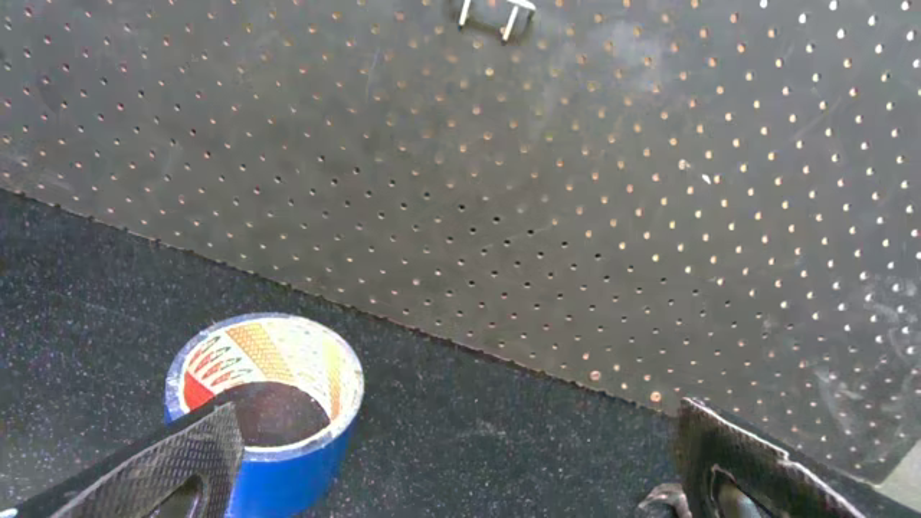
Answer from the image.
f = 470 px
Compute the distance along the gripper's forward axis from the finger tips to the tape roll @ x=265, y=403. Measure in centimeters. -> I'd say 12.3 cm.
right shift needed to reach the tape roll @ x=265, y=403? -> No
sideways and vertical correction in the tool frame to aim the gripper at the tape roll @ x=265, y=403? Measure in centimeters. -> Go 11.3 cm left and 12.4 cm down.
